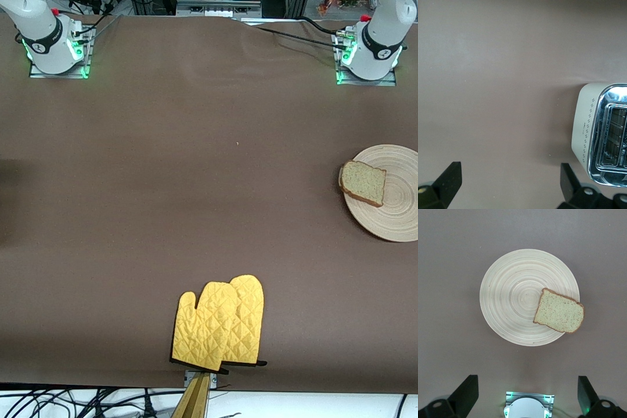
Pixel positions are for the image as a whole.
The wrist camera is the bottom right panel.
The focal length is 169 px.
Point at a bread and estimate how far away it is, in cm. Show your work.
Location: (559, 317)
Opposite edges: (538, 305), (582, 320)
Apparent size = √((582 − 538)² + (320 − 305)²) = 46 px
True size ≈ 13.9 cm
Distance = focal length × true size / apparent size = 169 × 13.9 / 46 = 51.1 cm
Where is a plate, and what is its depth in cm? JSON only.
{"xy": [513, 299], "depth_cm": 53.1}
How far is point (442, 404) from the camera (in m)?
0.10
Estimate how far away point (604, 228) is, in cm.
47.0
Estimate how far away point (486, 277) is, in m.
0.48
